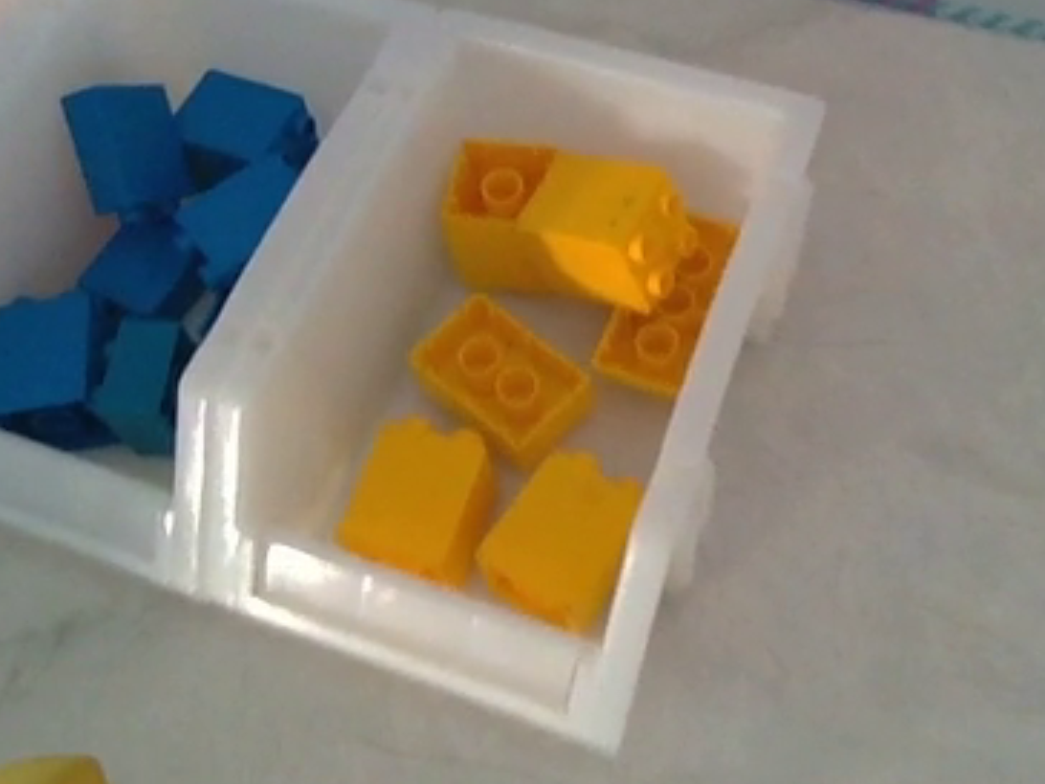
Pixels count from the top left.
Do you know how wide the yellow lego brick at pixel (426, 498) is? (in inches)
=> 1.5 in
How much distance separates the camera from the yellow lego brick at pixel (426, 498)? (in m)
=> 0.313 m
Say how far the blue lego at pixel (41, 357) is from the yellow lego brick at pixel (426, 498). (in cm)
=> 13.2 cm
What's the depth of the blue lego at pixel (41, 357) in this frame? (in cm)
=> 34.2 cm
